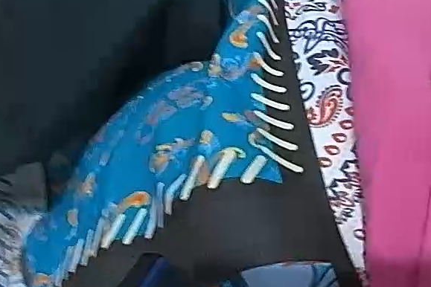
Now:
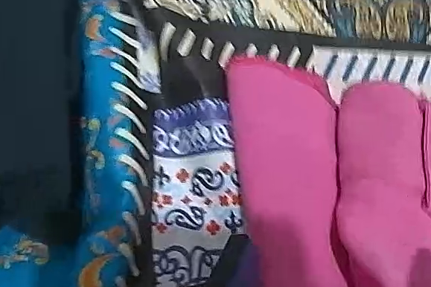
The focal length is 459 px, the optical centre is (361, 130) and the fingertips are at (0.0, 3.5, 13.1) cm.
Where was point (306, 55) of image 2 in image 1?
out of view
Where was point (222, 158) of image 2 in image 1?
out of view
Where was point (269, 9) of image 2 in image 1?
out of view
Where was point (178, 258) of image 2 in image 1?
[308, 27]
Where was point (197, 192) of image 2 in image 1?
out of view
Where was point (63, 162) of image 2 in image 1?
out of view
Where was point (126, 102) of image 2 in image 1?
out of view
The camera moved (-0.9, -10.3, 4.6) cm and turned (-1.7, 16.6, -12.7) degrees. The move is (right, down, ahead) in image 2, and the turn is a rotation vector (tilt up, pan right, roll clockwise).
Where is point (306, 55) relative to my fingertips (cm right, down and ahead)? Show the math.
Same point in image 1: out of view, so can't triangulate
Estimated depth ≈ 20.0 cm
Right of the camera = (x − centre x) × depth ÷ focal length = (306 − 361) × 20.0 ÷ 459 = -2.4 cm
Down from the camera = (y − centre y) × depth ÷ focal length = (55 − 130) × 20.0 ÷ 459 = -3.3 cm
Offset = (right, down, depth) − fingertips = (-2.4, -3.3, 20.0) − (0.0, 3.5, 13.1) = (-2.4, -6.8, 6.9) cm
Between the fingers? no
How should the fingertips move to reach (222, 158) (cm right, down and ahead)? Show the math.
Same point in image 1: out of view, so can't triangulate
Estimated depth ≈ 15.0 cm
Right of the camera ≈ -4.7 cm
Down from the camera ≈ 1.0 cm
Offset = (right, down, depth) − fingertips = (-4.7, 1.0, 15.0) − (0.0, 3.5, 13.1) = (-4.7, -2.5, 1.9) cm
Between the fingers? no
